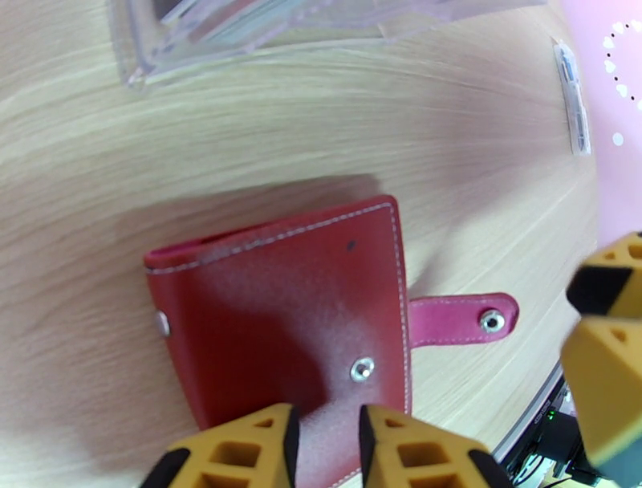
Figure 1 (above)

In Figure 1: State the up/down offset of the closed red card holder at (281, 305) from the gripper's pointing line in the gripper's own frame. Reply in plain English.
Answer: 1.2 in up in the tool frame.
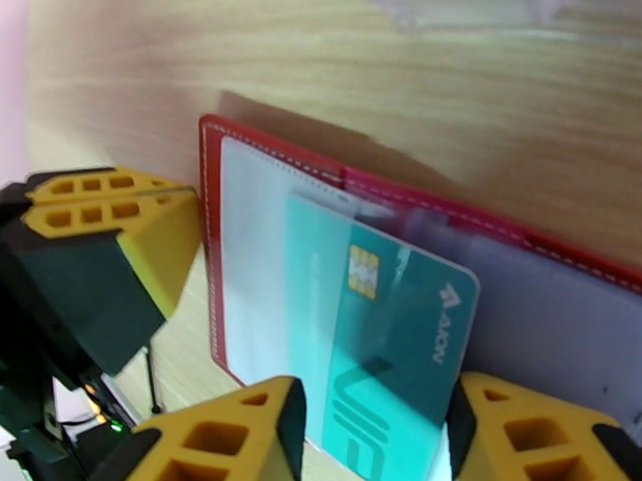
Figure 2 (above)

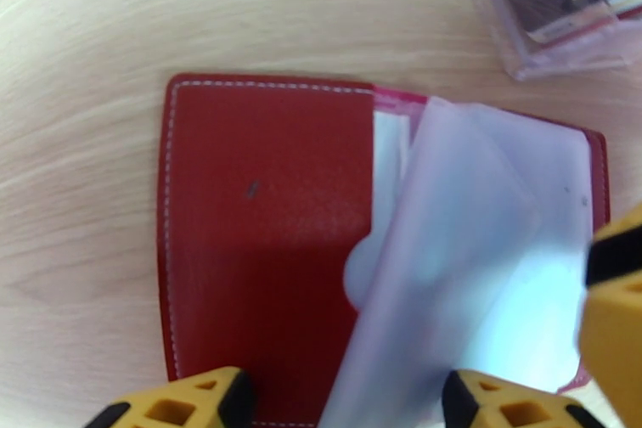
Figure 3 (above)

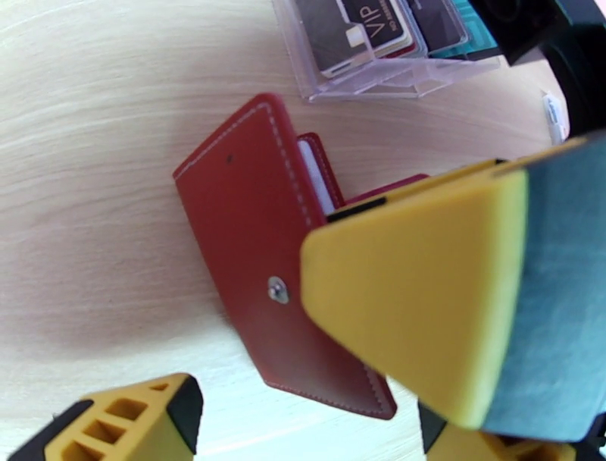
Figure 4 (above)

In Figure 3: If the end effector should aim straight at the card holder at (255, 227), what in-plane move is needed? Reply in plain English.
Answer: 1.0 in left and 1.5 in up in the tool frame.
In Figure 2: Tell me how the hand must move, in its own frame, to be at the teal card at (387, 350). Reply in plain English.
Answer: Shift 0.1 in right, 0.3 in up and 0.3 in forward.
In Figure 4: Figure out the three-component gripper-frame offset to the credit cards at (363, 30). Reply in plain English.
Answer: Move 1.1 in right, 4.5 in up and 4.1 in forward.
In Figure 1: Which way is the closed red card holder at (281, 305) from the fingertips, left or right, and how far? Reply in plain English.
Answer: Just about 0.5 in left.
